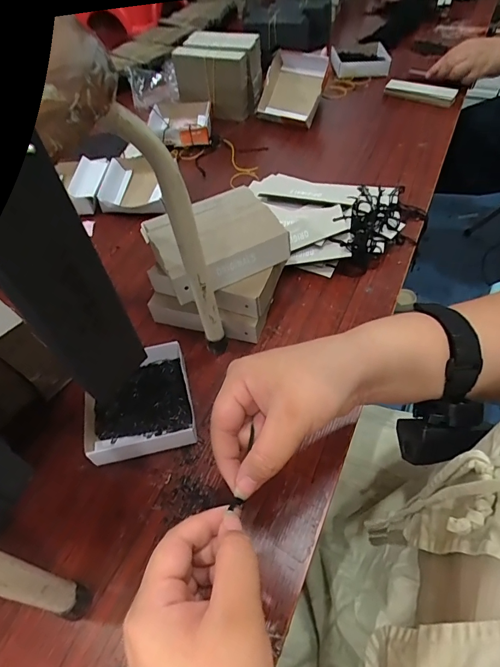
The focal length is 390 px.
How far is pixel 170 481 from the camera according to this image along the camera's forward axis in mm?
355

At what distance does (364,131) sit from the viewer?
690mm

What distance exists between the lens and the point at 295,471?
13.93 inches

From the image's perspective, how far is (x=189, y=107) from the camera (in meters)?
0.791

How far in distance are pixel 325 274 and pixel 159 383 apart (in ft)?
0.807

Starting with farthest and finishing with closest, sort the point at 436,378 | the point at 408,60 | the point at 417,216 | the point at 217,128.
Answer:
the point at 408,60
the point at 217,128
the point at 417,216
the point at 436,378

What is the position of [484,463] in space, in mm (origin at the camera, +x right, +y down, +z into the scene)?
(119, 66, 198)

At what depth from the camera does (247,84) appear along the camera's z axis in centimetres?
73.8

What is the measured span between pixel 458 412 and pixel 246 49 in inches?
28.60

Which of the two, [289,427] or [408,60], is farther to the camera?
[408,60]

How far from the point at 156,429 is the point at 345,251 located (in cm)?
29.7

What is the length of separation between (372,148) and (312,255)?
12.38 inches

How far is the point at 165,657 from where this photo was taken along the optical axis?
168mm

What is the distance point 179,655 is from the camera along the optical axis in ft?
0.550

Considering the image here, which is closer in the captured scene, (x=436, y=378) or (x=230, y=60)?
(x=436, y=378)

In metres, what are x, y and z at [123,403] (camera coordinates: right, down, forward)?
(-0.128, 0.072, 0.397)

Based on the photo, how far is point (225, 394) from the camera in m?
0.253

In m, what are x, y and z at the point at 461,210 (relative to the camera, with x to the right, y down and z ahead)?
(0.863, -0.502, 1.613)

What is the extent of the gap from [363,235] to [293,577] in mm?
386

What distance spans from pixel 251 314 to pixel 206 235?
93 millimetres

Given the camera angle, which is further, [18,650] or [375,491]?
[375,491]

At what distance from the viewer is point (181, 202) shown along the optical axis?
28.7cm

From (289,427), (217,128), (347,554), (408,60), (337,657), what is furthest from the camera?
(408,60)
